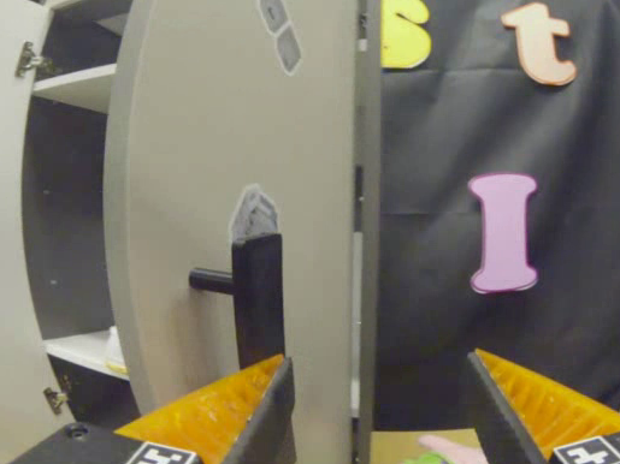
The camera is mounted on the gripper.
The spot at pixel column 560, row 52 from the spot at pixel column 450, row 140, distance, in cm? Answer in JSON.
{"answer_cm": 41.6}
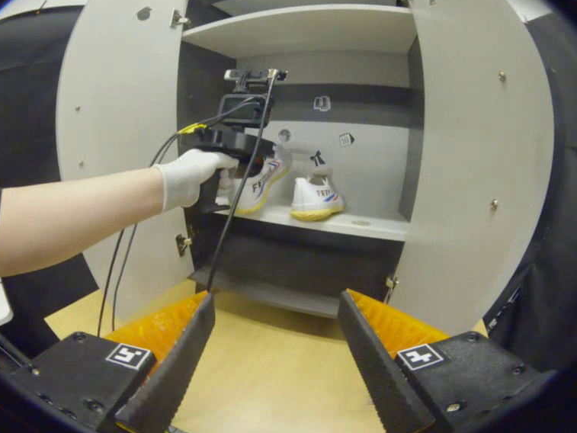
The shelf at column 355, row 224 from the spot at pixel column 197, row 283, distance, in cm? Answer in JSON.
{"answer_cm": 43.3}
